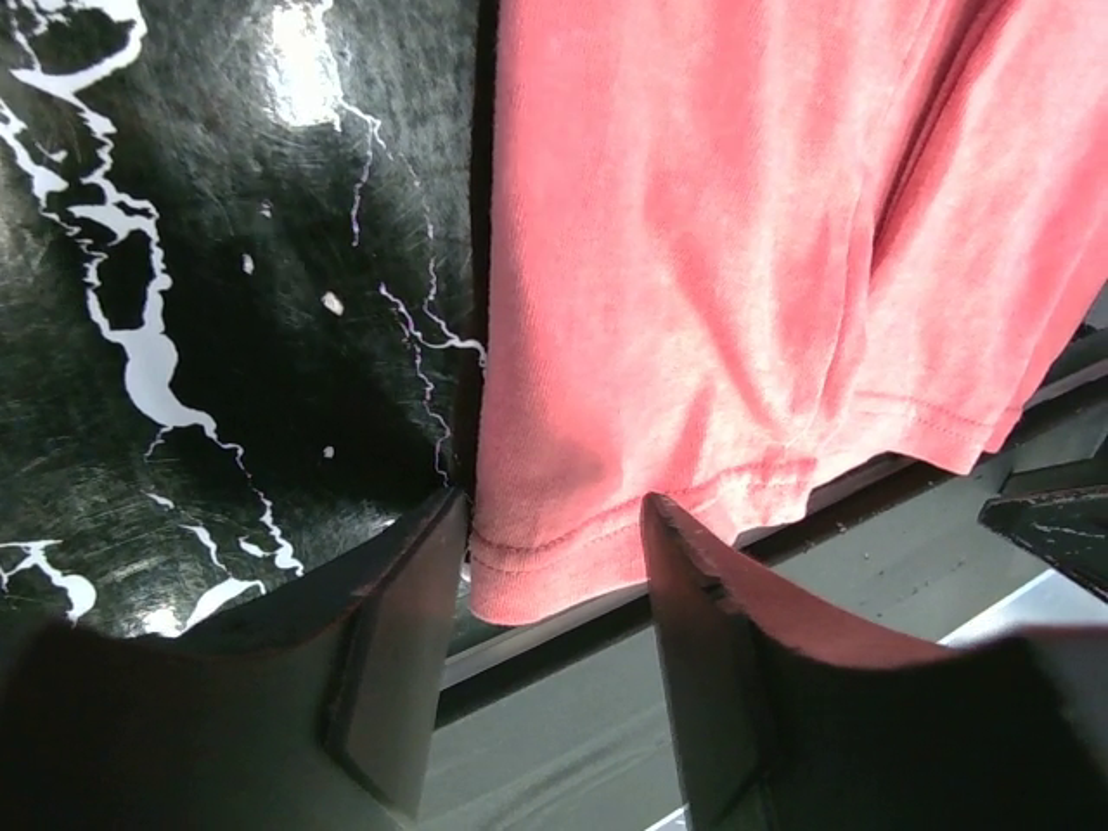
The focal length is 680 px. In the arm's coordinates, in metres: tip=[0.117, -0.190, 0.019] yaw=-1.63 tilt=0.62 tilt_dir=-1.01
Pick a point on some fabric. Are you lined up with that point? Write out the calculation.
Fabric: at (802, 232)
Where the gripper would land if lowered vertically: (547, 509)
Gap right in the picture ≈ 0.071 m
Gap up in the picture ≈ 0.051 m
Picture right, in the arm's axes = (cos(yaw), sin(yaw)) = (cos(-1.63), sin(-1.63)) = (-0.059, -0.998)
Picture up, in the arm's axes = (-sin(yaw), cos(yaw)) = (0.998, -0.059)
Move = gap right · picture right + gap up · picture up = 0.071 · (-0.059, -0.998) + 0.051 · (0.998, -0.059) = (0.047, -0.074) m
New position = tip + move = (0.117, -0.190) + (0.047, -0.074) = (0.164, -0.264) m
Length of the move = √(0.047² + (-0.074)²) = 0.088 m
Lined up (within 0.02 m)? 0.088 ≥ 0.02, so no
